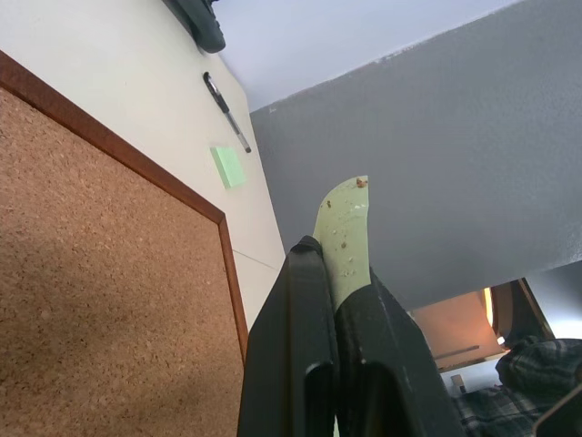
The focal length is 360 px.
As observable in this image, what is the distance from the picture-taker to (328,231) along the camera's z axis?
88mm

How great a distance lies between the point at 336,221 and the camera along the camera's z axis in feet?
0.29

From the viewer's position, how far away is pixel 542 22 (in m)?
0.70

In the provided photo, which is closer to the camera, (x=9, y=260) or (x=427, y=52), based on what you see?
(x=9, y=260)

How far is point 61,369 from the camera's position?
0.13 m

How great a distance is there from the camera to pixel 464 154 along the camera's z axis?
71.9cm

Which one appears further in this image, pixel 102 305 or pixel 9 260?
pixel 102 305

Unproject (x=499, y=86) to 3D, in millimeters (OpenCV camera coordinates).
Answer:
(420, -276, 712)

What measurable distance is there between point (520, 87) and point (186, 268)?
761mm

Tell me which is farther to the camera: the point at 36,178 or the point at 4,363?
the point at 36,178

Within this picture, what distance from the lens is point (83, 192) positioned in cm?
17.9

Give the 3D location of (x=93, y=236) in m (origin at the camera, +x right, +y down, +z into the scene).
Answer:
(-0.098, 0.006, 0.175)

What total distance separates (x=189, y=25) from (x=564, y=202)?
0.74m

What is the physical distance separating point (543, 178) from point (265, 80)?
58.7 cm

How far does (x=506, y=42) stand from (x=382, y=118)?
28.9 cm

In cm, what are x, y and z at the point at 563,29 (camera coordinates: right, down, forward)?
(53.9, -38.6, 69.9)

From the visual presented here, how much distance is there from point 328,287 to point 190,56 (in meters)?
0.48

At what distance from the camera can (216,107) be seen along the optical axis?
1.669 ft

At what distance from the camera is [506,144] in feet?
2.32

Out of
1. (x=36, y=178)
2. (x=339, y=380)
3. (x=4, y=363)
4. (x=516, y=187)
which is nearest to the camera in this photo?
(x=339, y=380)

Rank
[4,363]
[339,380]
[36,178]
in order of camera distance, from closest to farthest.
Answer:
[339,380], [4,363], [36,178]

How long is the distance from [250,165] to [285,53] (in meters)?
0.25

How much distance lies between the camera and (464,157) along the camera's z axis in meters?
0.72
